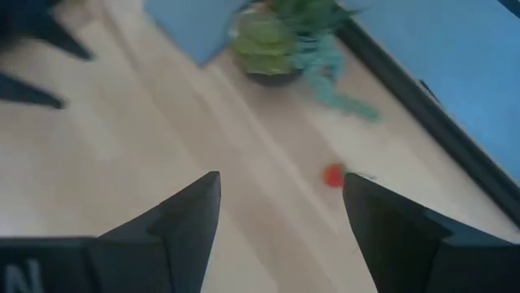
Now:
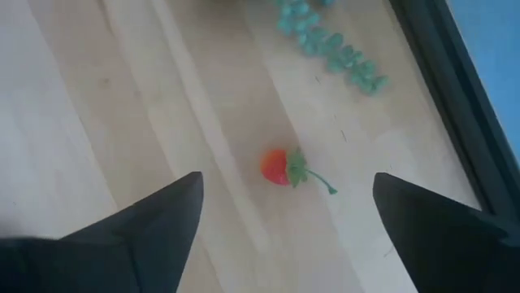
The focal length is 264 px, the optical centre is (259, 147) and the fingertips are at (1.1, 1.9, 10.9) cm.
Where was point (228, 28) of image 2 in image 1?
[281, 102]
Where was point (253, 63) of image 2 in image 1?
[300, 120]
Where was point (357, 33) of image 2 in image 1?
[355, 90]
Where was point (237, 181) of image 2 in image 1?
[310, 191]
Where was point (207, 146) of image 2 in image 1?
[286, 174]
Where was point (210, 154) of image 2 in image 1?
[289, 178]
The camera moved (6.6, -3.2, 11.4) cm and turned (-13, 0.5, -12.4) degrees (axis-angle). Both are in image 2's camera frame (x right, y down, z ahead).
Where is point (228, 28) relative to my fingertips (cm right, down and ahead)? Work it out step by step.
Same point in image 1: (281, 102)
Lens distortion: small
Without the rotation = (281, 102) rotated by (13, -0.5, 12.4) degrees = (297, 43)
Shift in x = 297 - 228 = 69 px
Pixels from centre = 297 - 259 = 38 px
Depth = (focal length * move right - pixels from centre * move ahead) / shift = (264 * 6.6 - 38 * 11.4) / 69 = (1742.4 - 433.2) / 69 = 1309.2 / 69 = 19.0 cm
Right of the camera = (x - centre x) * depth / focal length = (228 - 259) * 19.0 / 264 = -2.2 cm
Down from the camera = (y - centre y) * depth / focal length = (28 - 147) * 19.0 / 264 = -8.6 cm
From the fingertips = (right, down, depth) - fingertips = (-2.2, -8.6, 19.0) - (1.1, 1.9, 10.9) = (-3.3, -10.5, 8.1) cm
Between the fingers? no
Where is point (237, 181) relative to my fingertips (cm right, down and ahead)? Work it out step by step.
Same point in image 1: (310, 191)
Lens distortion: small
Without the rotation = (310, 191) rotated by (13, -0.5, 12.4) degrees = (303, 141)
Shift in x = 303 - 237 = 66 px
Pixels from centre = 303 - 259 = 44 px
Depth = (focal length * move right - pixels from centre * move ahead) / shift = (264 * 6.6 - 44 * 11.4) / 66 = (1742.4 - 501.6) / 66 = 1240.8 / 66 = 18.8 cm
Right of the camera = (x - centre x) * depth / focal length = (237 - 259) * 18.8 / 264 = -1.6 cm
Down from the camera = (y - centre y) * depth / focal length = (181 - 147) * 18.8 / 264 = 2.4 cm
From the fingertips = (right, down, depth) - fingertips = (-1.6, 2.4, 18.8) - (1.1, 1.9, 10.9) = (-2.7, 0.5, 7.9) cm
Between the fingers? no
